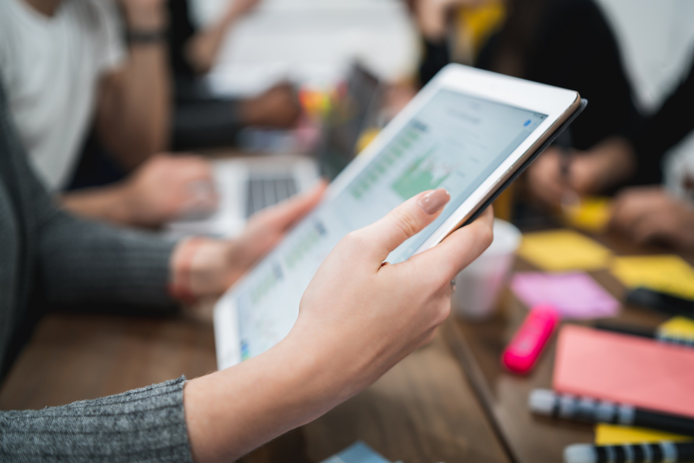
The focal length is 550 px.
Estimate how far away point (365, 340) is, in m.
0.24
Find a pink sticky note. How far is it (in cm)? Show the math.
Location: (566, 293)
Edge pixels: (511, 283), (617, 306)
Size in the image = √((617 − 511)² + (306 − 283)²) = 108 px
Actual size ≈ 8.5 cm
Depth = focal length × actual size ÷ size in the image = 550 × 8.5 ÷ 108 = 43.3 cm
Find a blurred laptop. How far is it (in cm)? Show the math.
Location: (288, 172)
Edge pixels: (172, 234), (380, 93)
Size in the image = √((380 − 172)² + (234 − 93)²) = 251 px
Actual size ≈ 30.3 cm
Depth = focal length × actual size ÷ size in the image = 550 × 30.3 ÷ 251 = 66.4 cm
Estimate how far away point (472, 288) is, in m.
0.40
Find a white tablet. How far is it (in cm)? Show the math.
Location: (389, 173)
Edge pixels: (214, 334), (539, 84)
Size in the image = √((539 − 214)² + (334 − 84)²) = 410 px
Actual size ≈ 23.1 cm
Depth = focal length × actual size ÷ size in the image = 550 × 23.1 ÷ 410 = 31.0 cm
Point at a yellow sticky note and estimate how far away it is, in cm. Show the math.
Location: (564, 251)
Edge pixels: (520, 246), (611, 256)
Size in the image = √((611 − 520)² + (256 − 246)²) = 92 px
Actual size ≈ 8.2 cm
Depth = focal length × actual size ÷ size in the image = 550 × 8.2 ÷ 92 = 49.0 cm
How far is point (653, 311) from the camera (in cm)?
41.0
